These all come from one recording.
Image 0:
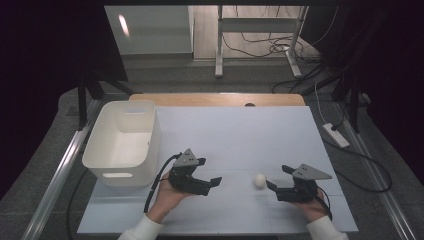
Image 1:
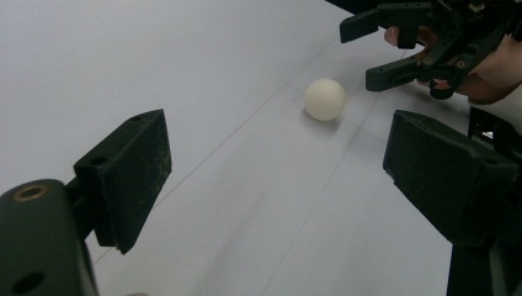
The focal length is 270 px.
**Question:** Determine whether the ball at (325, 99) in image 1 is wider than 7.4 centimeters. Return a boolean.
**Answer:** false

